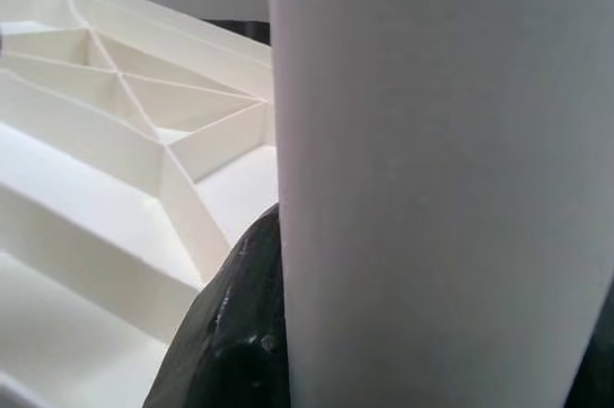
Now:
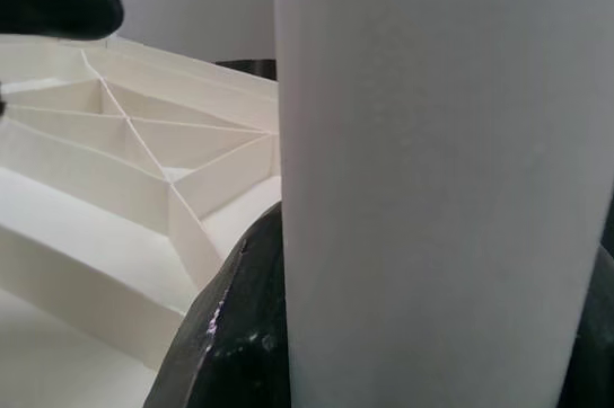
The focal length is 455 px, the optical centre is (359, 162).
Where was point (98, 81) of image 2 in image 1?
[87, 31]
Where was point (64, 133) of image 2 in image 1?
[53, 84]
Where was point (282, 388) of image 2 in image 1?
on the gripper
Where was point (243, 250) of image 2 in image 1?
on the gripper
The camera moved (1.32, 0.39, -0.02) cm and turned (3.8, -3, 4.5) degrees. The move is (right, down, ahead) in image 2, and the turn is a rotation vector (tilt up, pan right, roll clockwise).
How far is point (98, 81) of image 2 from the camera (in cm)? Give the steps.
In image 1: (87, 31)
Lens distortion: small
Corrected for the turn = (87, 31) rotated by (-3.8, 3, -4.5) degrees = (114, 86)
Disparity in x = 114 − 98 = 16 px
Pixels from centre = 114 − 359 = -245 px
Depth = (focal length × move right − pixels from centre × move ahead) / disparity = (455 × 1.32 − (-245) × (-0.02)) / 16 = (600.6 − 4.9) / 16 = 595.7 / 16 = 37.2 cm
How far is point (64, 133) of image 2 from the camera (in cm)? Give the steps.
In image 1: (53, 84)
Lens distortion: small
Corrected for the turn = (53, 84) rotated by (-3.8, 3, -4.5) degrees = (85, 139)
Disparity in x = 85 − 64 = 21 px
Pixels from centre = 85 − 359 = -274 px
Depth = (focal length × move right − pixels from centre × move ahead) / disparity = (455 × 1.32 − (-274) × (-0.02)) / 21 = (600.6 − 5.48) / 21 = 595.12 / 21 = 28.3 cm
